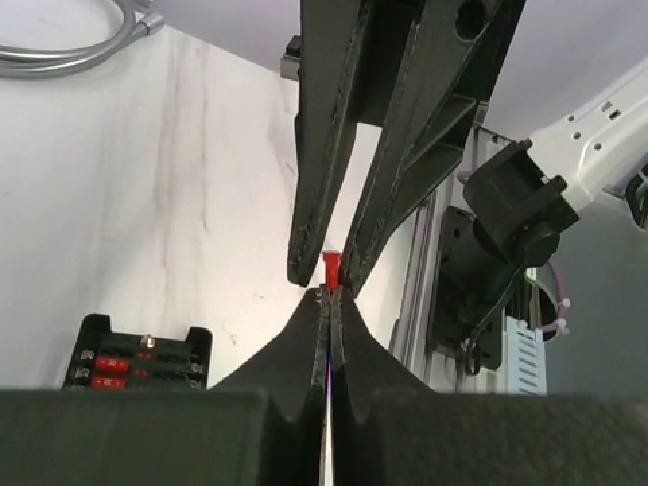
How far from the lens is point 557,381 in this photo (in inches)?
19.21

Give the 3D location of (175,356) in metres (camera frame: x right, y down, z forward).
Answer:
(-0.101, 0.077, 0.361)

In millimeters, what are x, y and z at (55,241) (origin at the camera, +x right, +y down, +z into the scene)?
(-213, -1, 419)

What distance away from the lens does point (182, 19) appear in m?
0.736

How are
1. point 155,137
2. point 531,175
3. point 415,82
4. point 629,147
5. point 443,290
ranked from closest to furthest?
point 415,82, point 629,147, point 531,175, point 443,290, point 155,137

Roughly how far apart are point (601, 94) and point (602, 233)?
1.064ft

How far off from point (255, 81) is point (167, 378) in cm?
42.9

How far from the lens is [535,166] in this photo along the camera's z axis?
423 mm

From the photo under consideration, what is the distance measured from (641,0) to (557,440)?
747 millimetres

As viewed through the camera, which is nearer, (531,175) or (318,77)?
(318,77)

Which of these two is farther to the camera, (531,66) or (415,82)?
(531,66)

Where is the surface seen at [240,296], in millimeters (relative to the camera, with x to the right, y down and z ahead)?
(-69, 44, 438)

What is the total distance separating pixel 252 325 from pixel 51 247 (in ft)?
0.554

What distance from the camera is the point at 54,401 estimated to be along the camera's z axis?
35mm

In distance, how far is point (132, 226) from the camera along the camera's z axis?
17.78 inches

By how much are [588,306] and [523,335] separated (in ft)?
0.406

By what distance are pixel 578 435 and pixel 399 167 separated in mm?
116

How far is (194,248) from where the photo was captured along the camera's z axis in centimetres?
45.7

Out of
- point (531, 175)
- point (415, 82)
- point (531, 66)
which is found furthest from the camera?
point (531, 66)

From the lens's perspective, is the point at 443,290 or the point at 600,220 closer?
the point at 443,290

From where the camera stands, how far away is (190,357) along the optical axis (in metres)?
0.363

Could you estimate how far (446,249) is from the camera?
21.04 inches

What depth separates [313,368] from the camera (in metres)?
0.089
